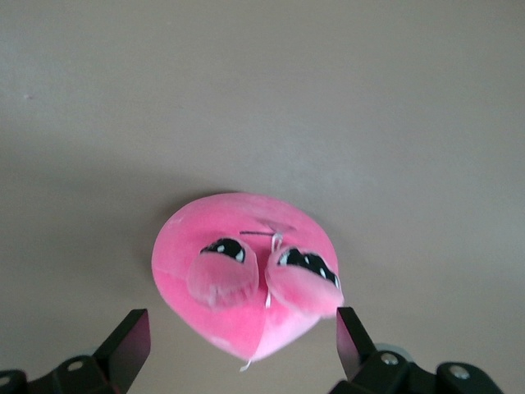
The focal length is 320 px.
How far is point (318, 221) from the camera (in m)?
0.390
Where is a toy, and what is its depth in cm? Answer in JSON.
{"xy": [244, 266], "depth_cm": 20.5}
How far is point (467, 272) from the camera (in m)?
0.417
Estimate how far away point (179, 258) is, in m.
0.259
